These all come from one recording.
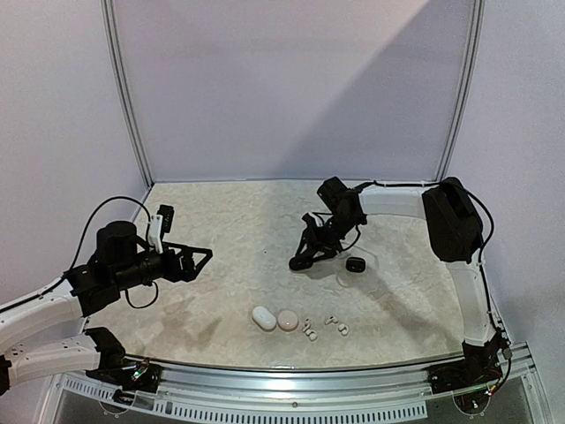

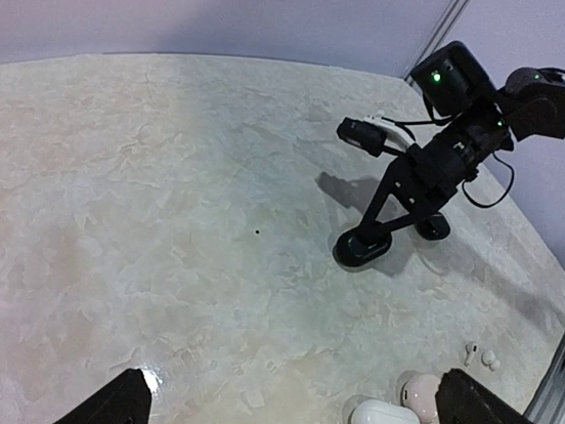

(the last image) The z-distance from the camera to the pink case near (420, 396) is 0.269m.
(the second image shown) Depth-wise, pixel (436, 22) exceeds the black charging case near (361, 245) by 0.408m.
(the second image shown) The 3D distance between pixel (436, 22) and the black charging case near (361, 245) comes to 0.743m.
